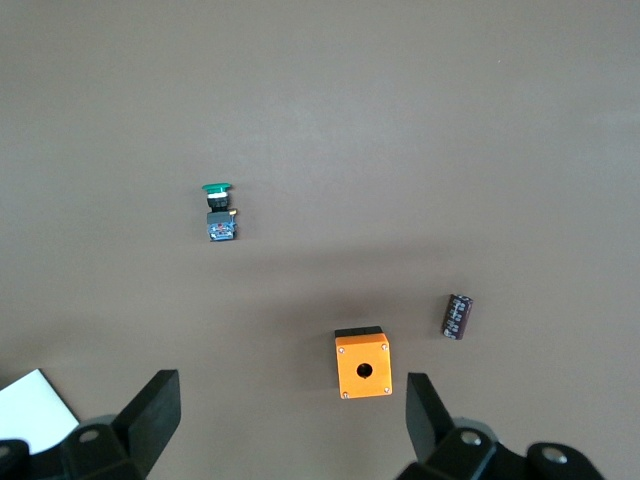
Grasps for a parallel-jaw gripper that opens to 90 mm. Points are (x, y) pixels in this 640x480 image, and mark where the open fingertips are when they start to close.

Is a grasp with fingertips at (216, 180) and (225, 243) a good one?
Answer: Yes

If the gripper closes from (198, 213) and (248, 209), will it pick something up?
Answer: Yes

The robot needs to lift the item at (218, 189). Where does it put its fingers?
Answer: [[202, 213], [244, 210]]

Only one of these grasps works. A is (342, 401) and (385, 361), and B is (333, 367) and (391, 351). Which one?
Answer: B

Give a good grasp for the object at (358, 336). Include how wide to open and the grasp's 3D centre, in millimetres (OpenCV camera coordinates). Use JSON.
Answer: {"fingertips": [[330, 363], [392, 357]], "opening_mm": 90, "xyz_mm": [57, 174, 563]}

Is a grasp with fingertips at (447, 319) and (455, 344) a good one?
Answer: No

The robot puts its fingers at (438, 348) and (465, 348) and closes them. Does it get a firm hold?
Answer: No

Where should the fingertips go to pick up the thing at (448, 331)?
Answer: [[434, 309], [476, 317]]

